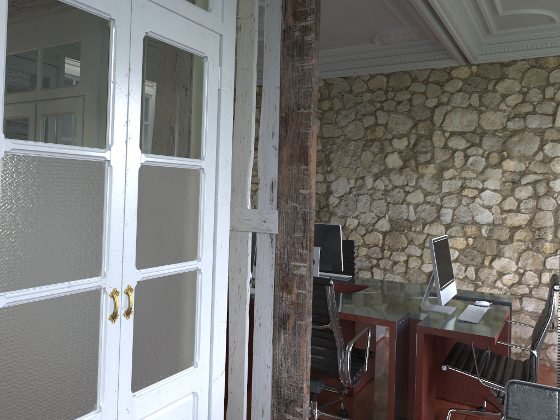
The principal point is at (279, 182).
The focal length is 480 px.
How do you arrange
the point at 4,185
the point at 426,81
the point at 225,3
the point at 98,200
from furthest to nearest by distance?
the point at 426,81 > the point at 225,3 > the point at 98,200 > the point at 4,185

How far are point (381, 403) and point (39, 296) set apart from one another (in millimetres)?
2761

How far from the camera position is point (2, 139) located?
1330 millimetres

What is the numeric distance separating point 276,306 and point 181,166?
0.90 meters

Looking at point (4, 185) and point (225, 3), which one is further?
point (225, 3)

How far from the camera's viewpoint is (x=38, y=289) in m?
1.44

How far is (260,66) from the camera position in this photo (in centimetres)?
580

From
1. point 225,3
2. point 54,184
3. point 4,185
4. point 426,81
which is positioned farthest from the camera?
point 426,81

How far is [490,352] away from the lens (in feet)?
10.6

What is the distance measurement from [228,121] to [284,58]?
485 mm

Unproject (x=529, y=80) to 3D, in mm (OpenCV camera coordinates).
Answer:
(2292, -941, 4455)

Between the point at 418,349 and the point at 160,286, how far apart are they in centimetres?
168

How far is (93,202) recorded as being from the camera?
1.61 meters

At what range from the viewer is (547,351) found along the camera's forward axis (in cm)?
432

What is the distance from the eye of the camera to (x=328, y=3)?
386cm

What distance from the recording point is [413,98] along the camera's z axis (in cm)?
499

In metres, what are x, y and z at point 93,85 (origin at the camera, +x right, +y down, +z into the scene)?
(-0.62, -0.32, 1.60)

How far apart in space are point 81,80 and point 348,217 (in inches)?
160

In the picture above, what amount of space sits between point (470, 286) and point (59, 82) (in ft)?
13.9

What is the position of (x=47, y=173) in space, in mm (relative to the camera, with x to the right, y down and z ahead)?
(-704, -30, 1464)

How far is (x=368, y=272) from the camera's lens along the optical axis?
5.17m

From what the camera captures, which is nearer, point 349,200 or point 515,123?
point 515,123
